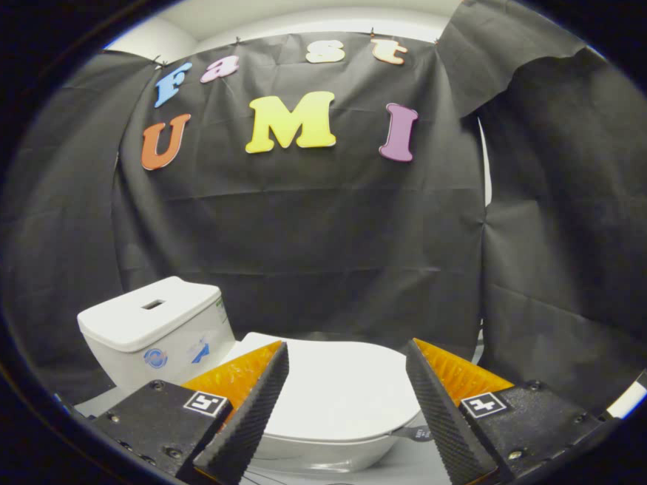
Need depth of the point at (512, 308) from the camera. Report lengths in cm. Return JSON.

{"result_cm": 61}

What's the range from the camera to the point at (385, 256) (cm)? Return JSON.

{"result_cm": 103}

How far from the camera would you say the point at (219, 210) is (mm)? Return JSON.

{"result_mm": 1023}

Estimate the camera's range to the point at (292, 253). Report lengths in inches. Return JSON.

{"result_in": 42}

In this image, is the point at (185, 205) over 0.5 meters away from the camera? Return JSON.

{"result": true}

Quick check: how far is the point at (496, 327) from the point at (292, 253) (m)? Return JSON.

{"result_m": 0.94}

